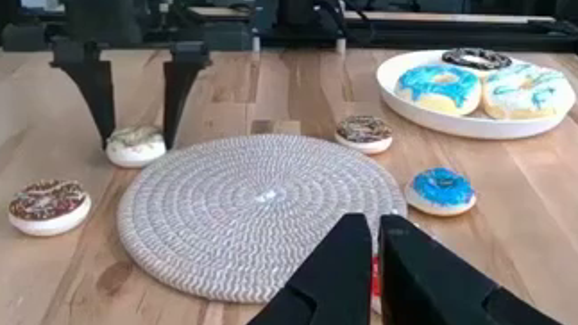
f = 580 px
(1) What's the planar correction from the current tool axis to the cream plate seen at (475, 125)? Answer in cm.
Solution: 12.0 right, 11.3 down
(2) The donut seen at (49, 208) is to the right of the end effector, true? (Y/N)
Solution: N
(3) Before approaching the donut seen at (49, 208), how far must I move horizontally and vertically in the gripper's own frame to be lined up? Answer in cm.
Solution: 18.9 left, 11.7 down
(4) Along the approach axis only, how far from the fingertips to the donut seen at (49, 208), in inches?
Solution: 9.3
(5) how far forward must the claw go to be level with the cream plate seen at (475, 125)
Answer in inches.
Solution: 15.2
